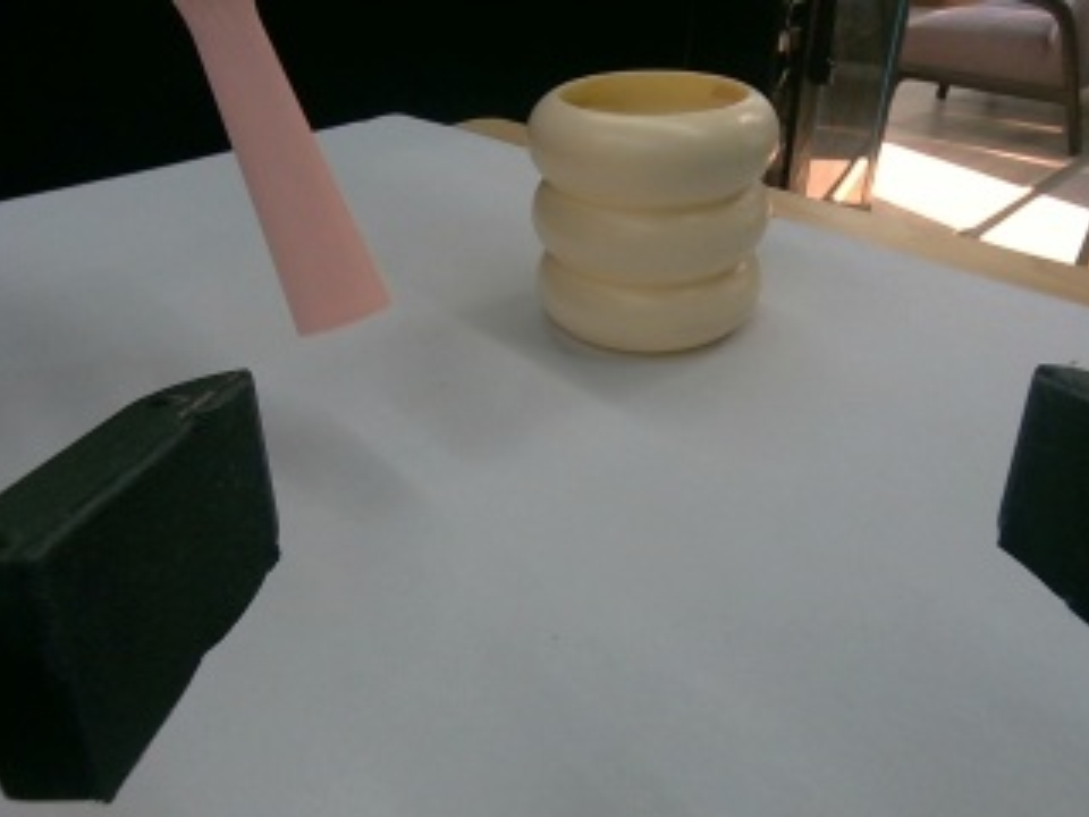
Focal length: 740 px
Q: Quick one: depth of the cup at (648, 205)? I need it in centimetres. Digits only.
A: 28.5
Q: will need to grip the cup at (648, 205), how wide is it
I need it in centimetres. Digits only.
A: 9.8
